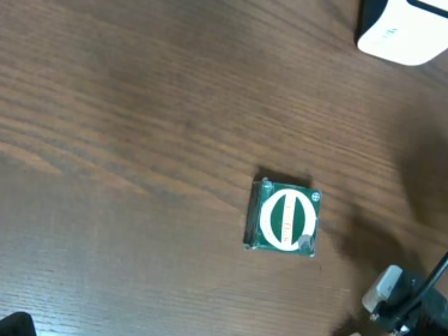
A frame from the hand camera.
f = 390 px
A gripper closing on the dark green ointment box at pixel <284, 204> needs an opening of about 6.6 centimeters.
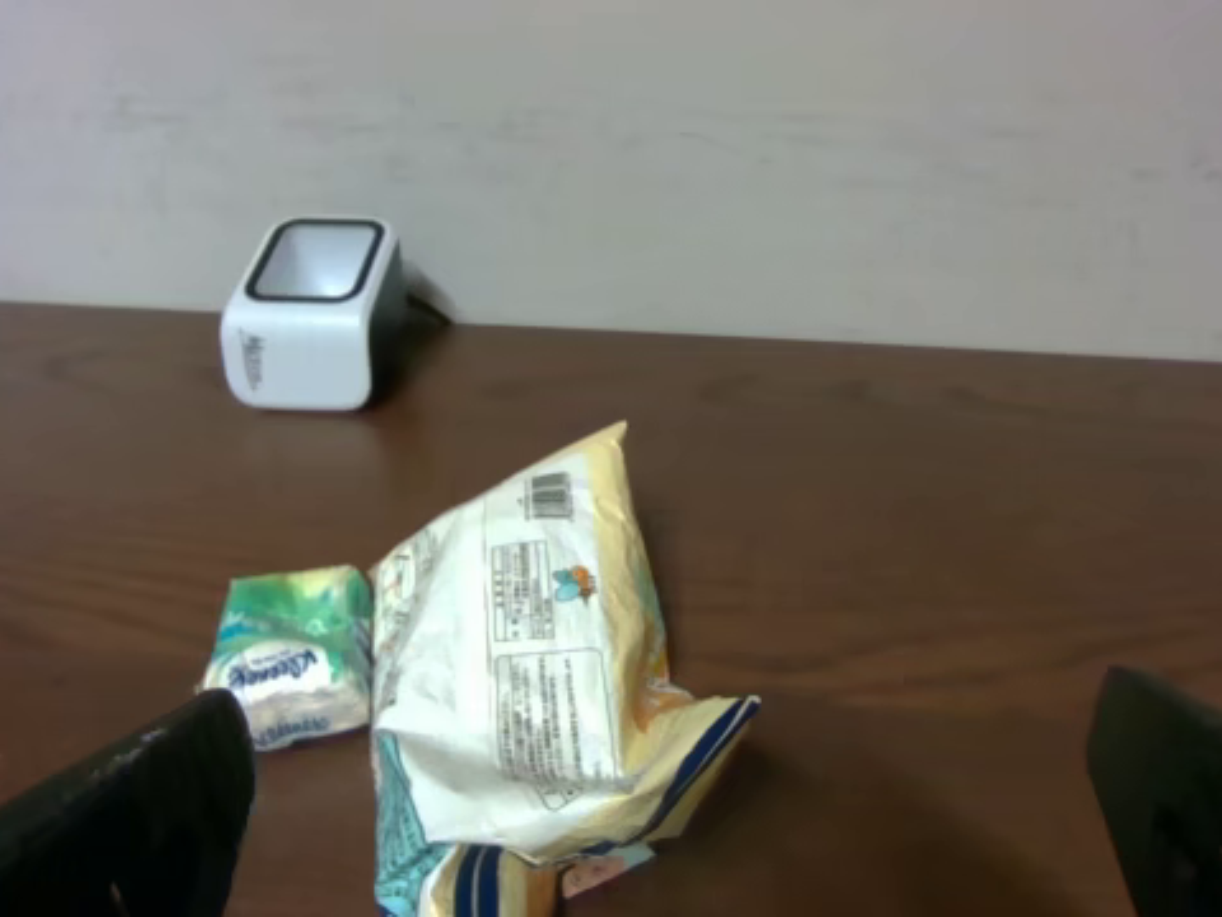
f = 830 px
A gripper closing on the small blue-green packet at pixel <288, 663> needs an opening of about 5.1 centimeters.
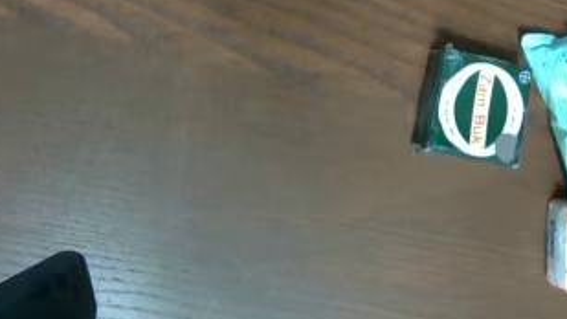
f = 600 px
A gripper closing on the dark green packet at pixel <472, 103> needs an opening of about 6.4 centimeters.
